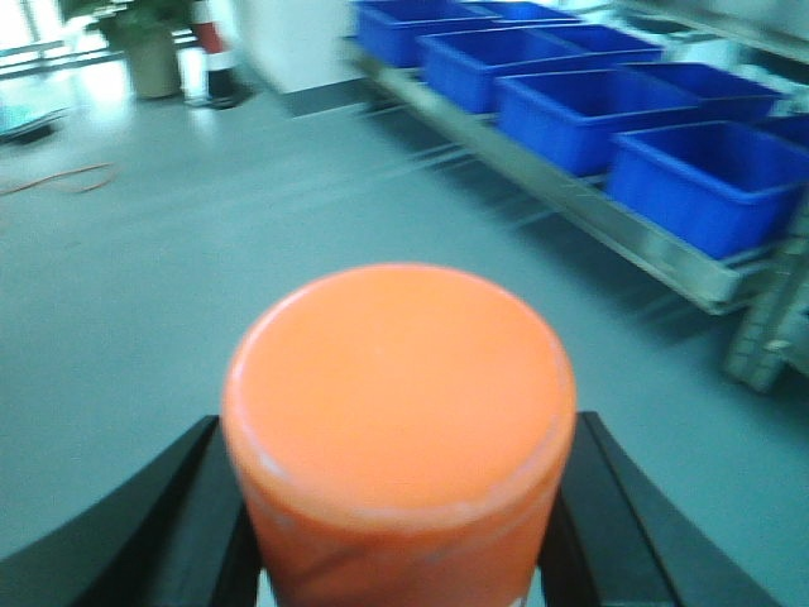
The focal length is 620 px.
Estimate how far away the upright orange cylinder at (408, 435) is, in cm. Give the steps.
Real size: about 4.9 cm
Opposite edges: (224, 435), (573, 435)
Size in pixels = 573 - 224 = 349 px
Distance from the camera = focal length * real size / size in pixels = 620 * 4.9 / 349 = 8.7 cm
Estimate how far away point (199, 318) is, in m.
1.774
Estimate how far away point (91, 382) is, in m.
1.571
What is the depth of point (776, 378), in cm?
155.8
